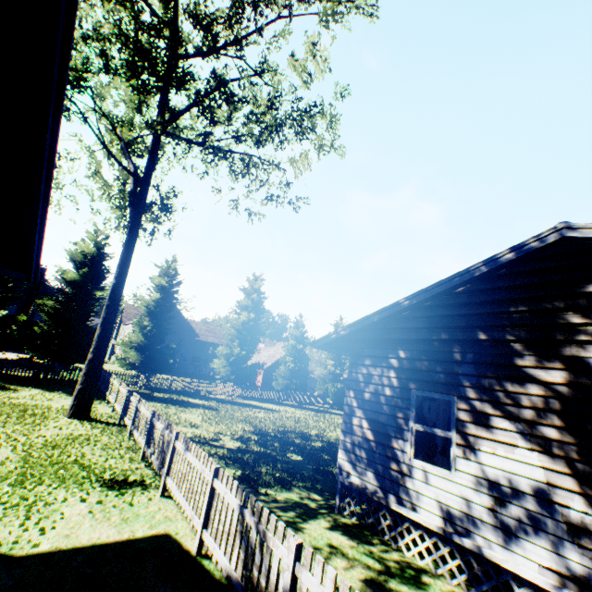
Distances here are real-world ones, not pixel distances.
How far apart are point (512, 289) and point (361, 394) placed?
4435 mm

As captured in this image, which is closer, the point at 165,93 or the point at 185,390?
the point at 165,93

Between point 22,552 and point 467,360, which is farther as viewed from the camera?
point 467,360

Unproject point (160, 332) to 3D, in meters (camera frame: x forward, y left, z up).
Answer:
(27.05, 12.38, -3.34)

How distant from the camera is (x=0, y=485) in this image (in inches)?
248

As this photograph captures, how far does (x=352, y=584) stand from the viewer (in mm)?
5082

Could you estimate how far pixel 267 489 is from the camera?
8523 millimetres

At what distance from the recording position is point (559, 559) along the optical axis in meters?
4.52

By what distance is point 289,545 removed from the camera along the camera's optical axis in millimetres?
3537

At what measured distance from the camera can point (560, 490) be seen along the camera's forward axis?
472 centimetres

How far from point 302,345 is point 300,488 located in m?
28.1

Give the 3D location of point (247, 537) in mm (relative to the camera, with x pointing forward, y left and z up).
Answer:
(4305, 706, -3518)

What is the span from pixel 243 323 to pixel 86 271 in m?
15.2

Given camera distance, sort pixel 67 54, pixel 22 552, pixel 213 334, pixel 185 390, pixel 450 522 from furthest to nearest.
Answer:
pixel 213 334
pixel 185 390
pixel 450 522
pixel 22 552
pixel 67 54

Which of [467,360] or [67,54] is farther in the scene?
[467,360]

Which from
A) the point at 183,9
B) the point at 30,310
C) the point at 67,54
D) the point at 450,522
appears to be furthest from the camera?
the point at 30,310

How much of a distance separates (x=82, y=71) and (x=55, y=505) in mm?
17352

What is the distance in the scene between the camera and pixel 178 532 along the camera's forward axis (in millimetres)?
5707

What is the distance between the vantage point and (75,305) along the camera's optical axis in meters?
22.1

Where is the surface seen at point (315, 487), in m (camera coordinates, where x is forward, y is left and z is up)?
(9.36, -0.63, -6.07)

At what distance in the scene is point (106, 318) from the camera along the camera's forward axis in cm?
1334

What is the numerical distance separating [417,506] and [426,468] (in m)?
0.80

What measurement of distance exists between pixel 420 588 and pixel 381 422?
2.99 metres
